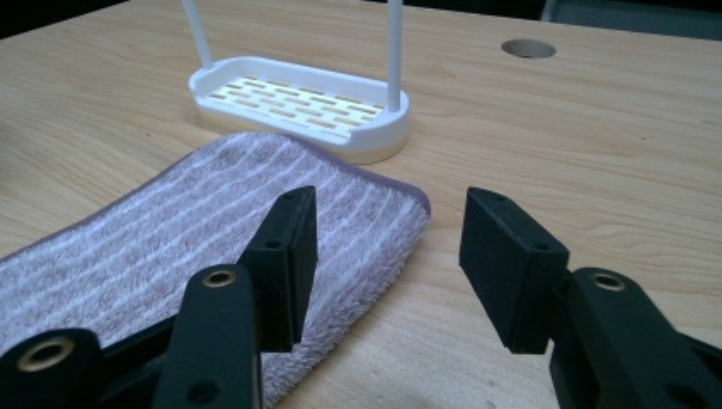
Seen from the camera, the rack at pixel <298, 103> lies at a depth of 271 millimetres.
Measured from the camera, the spot at <453, 140> is 250 millimetres away.
Of the spot at <75, 94> and the spot at <351, 183>, the one sitting further away is the spot at <75, 94>.
Relative to the camera, the spot at <70, 184> sits at a depth of 230 millimetres.
The camera is separated from the spot at <131, 167> by 241 millimetres.
The depth at the spot at <43, 249> is 178 millimetres.
